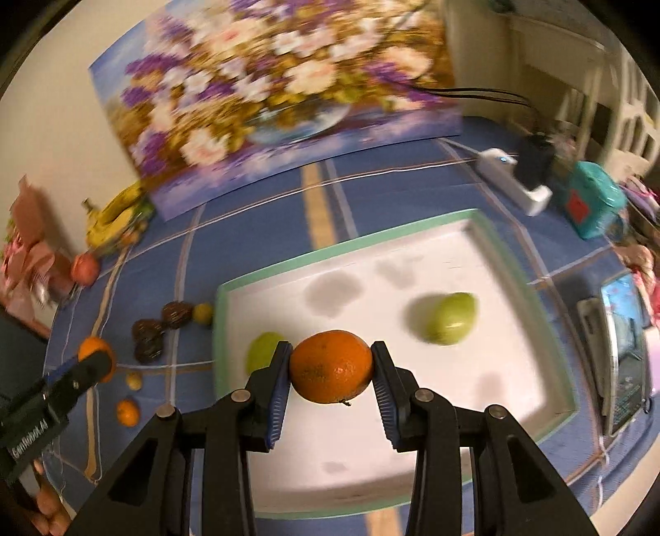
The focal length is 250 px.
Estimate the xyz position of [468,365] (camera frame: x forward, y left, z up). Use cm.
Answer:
(18.3, -11.8, -7.0)

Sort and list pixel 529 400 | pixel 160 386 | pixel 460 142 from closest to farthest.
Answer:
pixel 529 400, pixel 160 386, pixel 460 142

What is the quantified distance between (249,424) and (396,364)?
0.16 m

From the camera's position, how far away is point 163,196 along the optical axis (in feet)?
1.24

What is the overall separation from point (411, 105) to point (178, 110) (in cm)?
37.5

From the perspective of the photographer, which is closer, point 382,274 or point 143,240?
point 382,274

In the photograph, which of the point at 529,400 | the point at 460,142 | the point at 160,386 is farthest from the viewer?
the point at 460,142

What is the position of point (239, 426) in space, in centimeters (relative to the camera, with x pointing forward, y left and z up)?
(6.2, 2.6, -4.2)

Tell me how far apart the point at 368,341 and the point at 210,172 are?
14.49 inches

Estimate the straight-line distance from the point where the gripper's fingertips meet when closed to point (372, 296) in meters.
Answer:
0.12

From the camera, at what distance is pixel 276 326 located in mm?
244

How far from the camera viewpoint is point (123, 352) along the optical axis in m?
0.27

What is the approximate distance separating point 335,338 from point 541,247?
0.917 feet

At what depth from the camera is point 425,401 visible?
0.07 meters

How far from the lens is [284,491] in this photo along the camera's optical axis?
0.526 ft

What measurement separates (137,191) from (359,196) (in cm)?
41.5

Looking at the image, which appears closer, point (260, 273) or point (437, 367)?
point (437, 367)

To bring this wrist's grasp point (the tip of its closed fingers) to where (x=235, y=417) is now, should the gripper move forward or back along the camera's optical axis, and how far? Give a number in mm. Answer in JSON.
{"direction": "back", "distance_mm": 67}

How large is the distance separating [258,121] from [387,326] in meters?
0.35

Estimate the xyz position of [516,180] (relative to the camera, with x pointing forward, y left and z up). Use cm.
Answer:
(24.4, -24.5, 13.4)

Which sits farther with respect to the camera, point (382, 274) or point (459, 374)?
point (382, 274)

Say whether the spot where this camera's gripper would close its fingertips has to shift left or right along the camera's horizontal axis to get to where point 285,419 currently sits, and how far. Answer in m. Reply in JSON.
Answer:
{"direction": "left", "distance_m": 0.038}

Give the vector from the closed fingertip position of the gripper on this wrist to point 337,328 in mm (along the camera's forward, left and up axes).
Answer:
(101, -7, -5)

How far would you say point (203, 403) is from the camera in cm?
21.8

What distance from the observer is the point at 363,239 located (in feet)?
0.80

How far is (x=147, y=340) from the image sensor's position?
0.788ft

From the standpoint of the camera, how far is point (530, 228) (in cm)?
23.4
